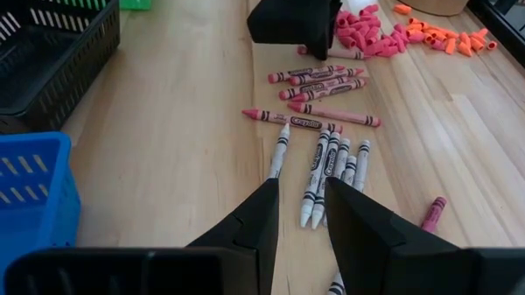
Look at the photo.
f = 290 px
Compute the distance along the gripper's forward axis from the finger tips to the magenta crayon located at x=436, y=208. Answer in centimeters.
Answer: ~9.6 cm.
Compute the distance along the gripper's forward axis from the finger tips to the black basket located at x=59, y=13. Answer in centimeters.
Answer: ~19.2 cm.
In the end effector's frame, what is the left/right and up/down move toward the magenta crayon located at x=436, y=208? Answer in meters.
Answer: Right 0.115 m and down 0.075 m.
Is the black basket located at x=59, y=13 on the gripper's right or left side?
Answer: Left.
